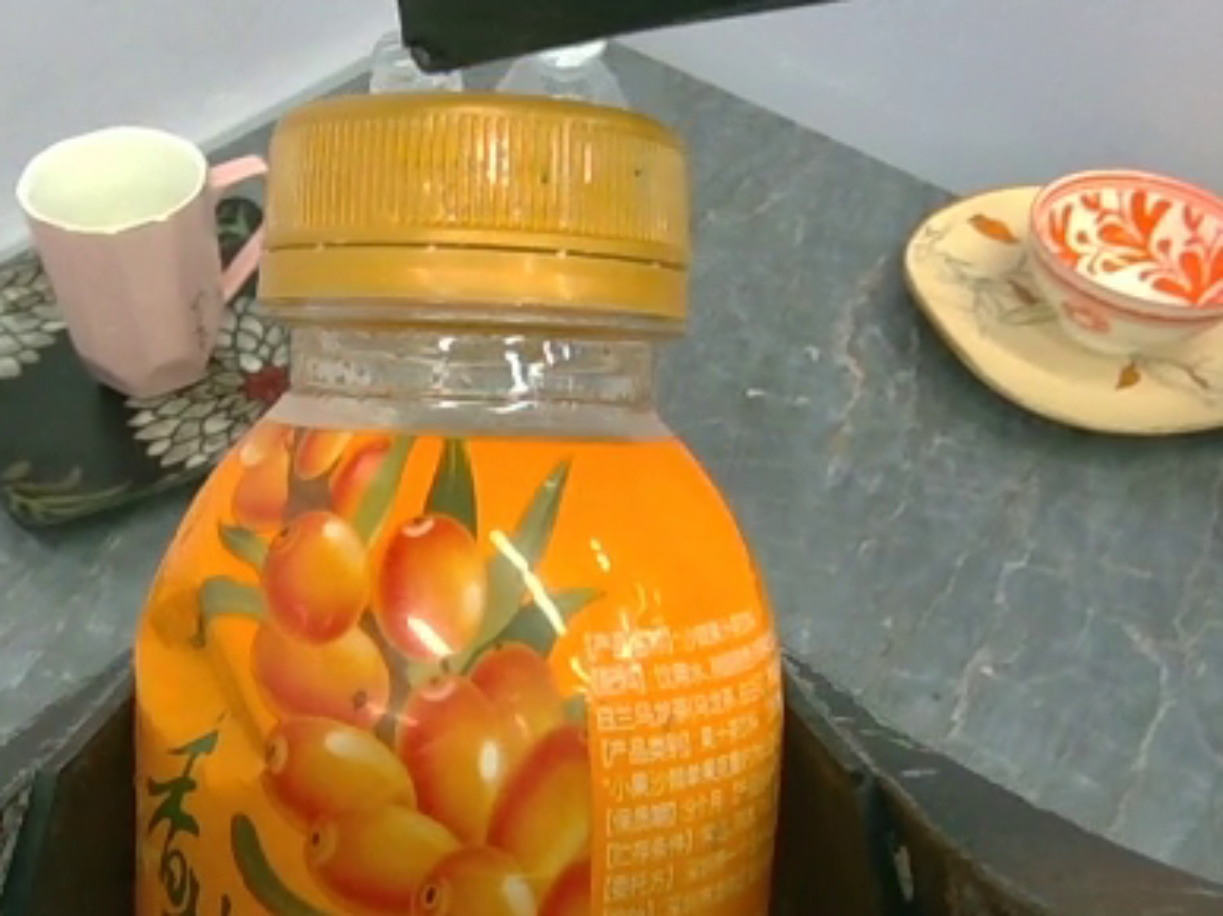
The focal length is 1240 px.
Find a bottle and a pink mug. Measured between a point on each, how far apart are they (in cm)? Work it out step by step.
Bottle: pixel (462, 683), depth ≈ 9.4 cm
Pink mug: pixel (118, 203), depth ≈ 57.3 cm
Gap in the image plane ≈ 22.8 cm
Depth gap = 57.3 − 9.4 = 47.9 cm
Total distance = √(gap in the image plane² + depth gap²) = √(22.8² + 47.9²) = 53.0 cm
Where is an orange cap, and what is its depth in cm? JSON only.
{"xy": [428, 203], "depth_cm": 9.9}
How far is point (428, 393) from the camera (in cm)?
10.4
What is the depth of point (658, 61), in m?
0.856
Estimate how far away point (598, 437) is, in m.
0.106
